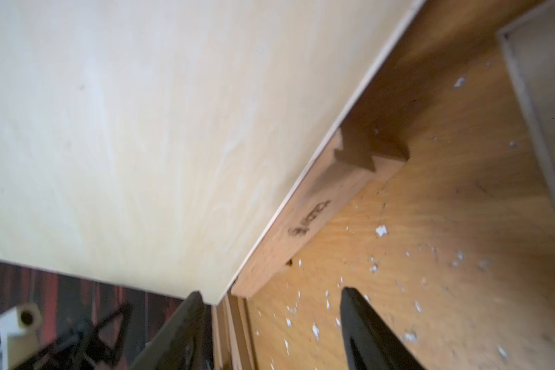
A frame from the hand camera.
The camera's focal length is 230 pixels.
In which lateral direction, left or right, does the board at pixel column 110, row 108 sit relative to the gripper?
left

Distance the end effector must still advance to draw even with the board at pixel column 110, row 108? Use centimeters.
3.3

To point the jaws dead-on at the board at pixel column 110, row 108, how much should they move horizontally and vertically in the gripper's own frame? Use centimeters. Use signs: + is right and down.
(-6.8, -6.7)

